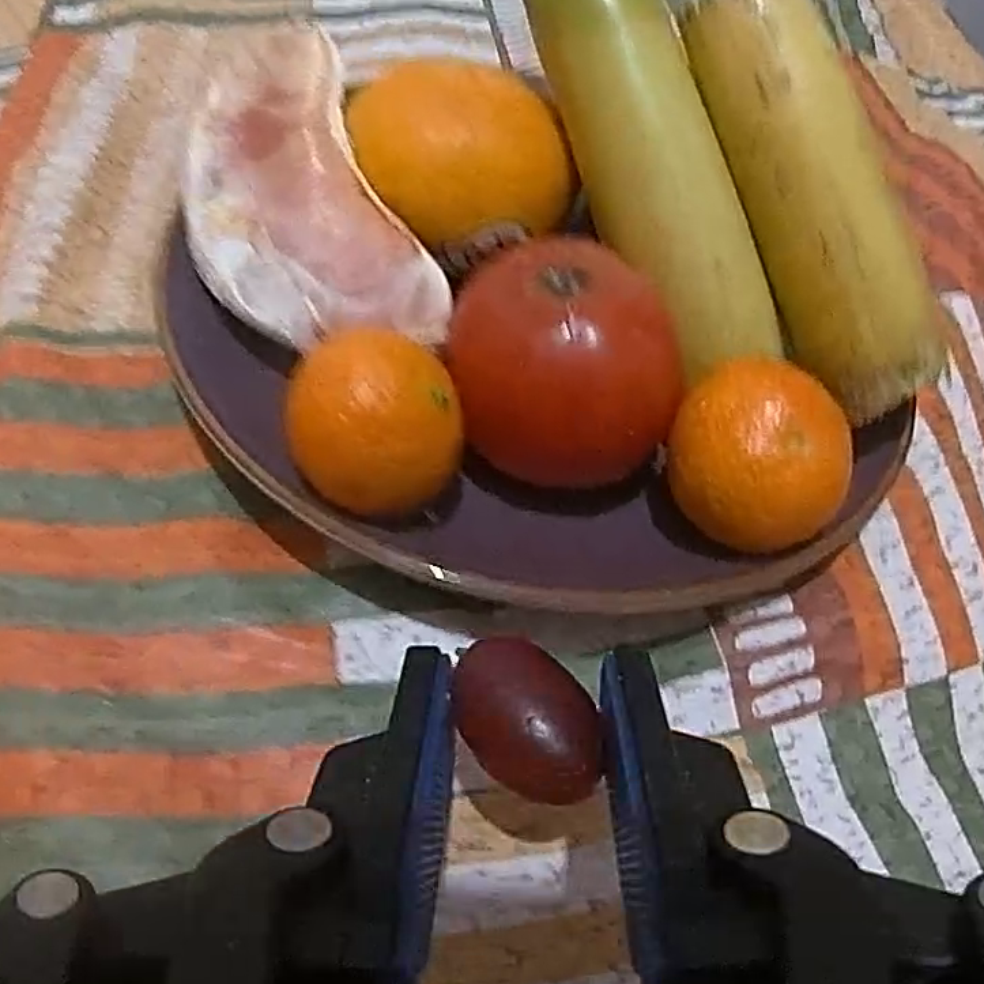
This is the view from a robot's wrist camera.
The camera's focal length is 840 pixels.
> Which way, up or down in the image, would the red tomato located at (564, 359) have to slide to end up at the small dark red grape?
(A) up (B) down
B
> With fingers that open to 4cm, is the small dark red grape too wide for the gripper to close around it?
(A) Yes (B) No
B
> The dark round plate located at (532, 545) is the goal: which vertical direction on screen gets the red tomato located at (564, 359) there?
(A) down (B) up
A
